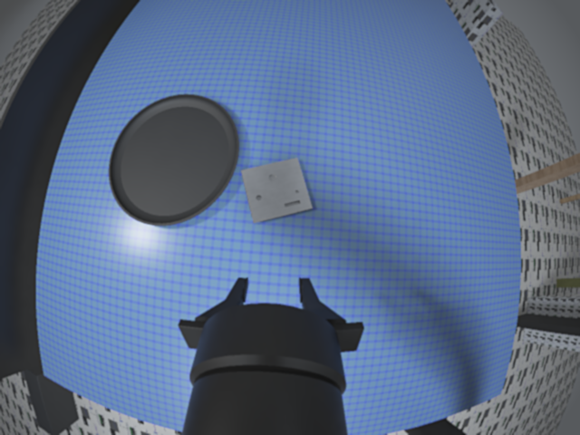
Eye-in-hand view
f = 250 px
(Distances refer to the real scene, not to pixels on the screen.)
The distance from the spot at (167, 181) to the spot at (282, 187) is 17.1 cm.
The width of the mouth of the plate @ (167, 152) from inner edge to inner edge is 21.2 cm.
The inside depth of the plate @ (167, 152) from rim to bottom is 1.3 cm.
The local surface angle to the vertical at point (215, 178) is 89°.
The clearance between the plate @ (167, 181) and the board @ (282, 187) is 0.8 cm.
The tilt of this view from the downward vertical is 11°.
